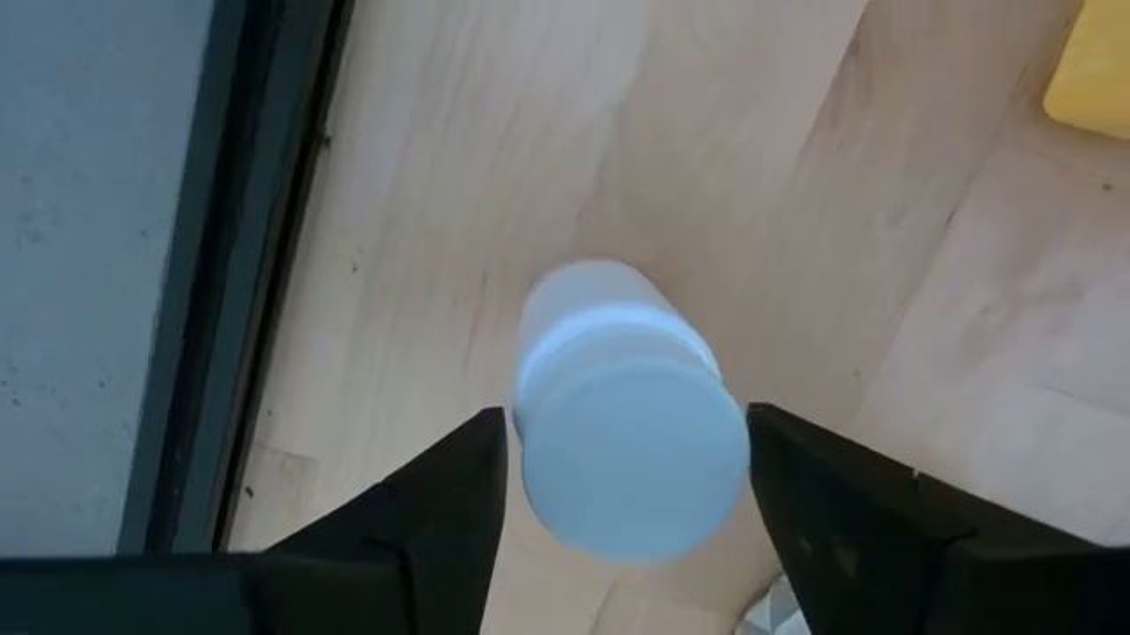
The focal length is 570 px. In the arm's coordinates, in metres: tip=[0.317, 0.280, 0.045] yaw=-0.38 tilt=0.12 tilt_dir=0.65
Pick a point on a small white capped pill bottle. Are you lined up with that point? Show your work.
Small white capped pill bottle: pixel (629, 410)
Going straight down, the gripper lands at: (622, 422)
Gap right in the image: about -0.003 m
Gap up in the image: about 0.012 m
Image right, in the arm's axes = (cos(yaw), sin(yaw)) = (cos(-0.38), sin(-0.38)) = (0.929, -0.371)
Image up, in the arm's axes = (-sin(yaw), cos(yaw)) = (0.371, 0.929)
Move = gap right * image right + gap up * image up = -0.003 * (0.929, -0.371) + 0.012 * (0.371, 0.929) = (0.002, 0.012) m
Goal = tip + move = (0.317, 0.280) + (0.002, 0.012) = (0.319, 0.292) m
Length of the move = sqrt(0.002^2 + 0.012^2) = 0.012 m
Lined up (within 0.02 m)? 0.012 < 0.02, so yes
